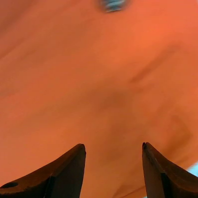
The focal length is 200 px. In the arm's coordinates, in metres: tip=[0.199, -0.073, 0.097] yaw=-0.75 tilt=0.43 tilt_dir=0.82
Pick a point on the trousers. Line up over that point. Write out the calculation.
Trousers: pixel (100, 85)
Going straight down, the gripper lands at: (115, 109)
Gap right in the picture ≈ -0.015 m
Gap up in the picture ≈ 0.027 m
Picture right, in the arm's axes = (cos(yaw), sin(yaw)) = (cos(-0.75), sin(-0.75)) = (0.732, -0.682)
Picture up, in the arm's axes = (-sin(yaw), cos(yaw)) = (0.682, 0.732)
Move = gap right × picture right + gap up × picture up = -0.015 × (0.732, -0.682) + 0.027 × (0.682, 0.732) = (0.007, 0.030) m
New position = tip + move = (0.199, -0.073) + (0.007, 0.030) = (0.206, -0.043) m
Length of the move = √(0.007² + 0.030²) = 0.031 m
Lined up before the move (within 0.02 m)? 0.031 ≥ 0.02, so no
